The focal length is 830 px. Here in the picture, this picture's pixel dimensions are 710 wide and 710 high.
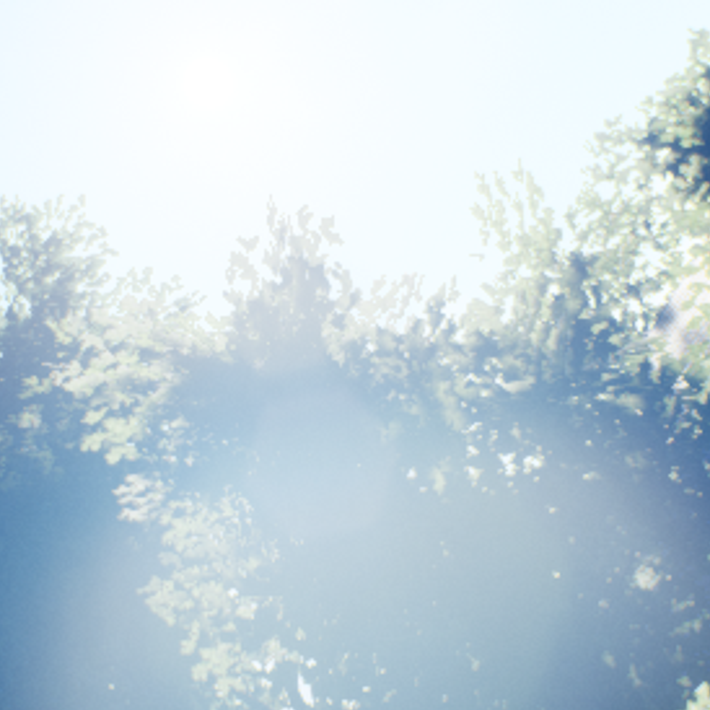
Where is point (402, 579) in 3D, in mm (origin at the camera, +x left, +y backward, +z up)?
(-340, -6244, -1708)

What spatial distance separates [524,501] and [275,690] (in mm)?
2005

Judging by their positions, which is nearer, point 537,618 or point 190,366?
point 537,618

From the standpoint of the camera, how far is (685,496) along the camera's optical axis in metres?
5.82

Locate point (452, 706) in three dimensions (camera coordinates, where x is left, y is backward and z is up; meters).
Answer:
(-0.57, -5.00, -2.14)

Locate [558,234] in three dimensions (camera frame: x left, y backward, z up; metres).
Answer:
(-1.47, -6.26, 0.87)

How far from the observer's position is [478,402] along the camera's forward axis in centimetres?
702

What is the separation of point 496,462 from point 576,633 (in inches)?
45.9

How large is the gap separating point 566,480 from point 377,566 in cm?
146

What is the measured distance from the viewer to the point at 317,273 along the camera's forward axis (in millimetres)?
6758

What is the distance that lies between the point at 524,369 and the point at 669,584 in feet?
5.37

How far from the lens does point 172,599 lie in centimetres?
614

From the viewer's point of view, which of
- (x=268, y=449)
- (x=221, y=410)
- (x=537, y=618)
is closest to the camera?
(x=537, y=618)

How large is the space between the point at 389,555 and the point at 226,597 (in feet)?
4.65

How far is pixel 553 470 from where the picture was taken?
586 centimetres

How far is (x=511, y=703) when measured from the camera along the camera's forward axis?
5.72m

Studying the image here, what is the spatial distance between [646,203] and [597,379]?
42376mm

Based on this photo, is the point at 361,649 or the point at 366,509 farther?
the point at 366,509

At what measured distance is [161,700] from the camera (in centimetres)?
2951

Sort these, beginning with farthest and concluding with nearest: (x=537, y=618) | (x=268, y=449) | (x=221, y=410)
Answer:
1. (x=221, y=410)
2. (x=268, y=449)
3. (x=537, y=618)

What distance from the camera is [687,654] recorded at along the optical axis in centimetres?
529

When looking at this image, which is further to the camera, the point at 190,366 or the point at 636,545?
the point at 190,366

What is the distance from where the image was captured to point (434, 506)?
605 cm
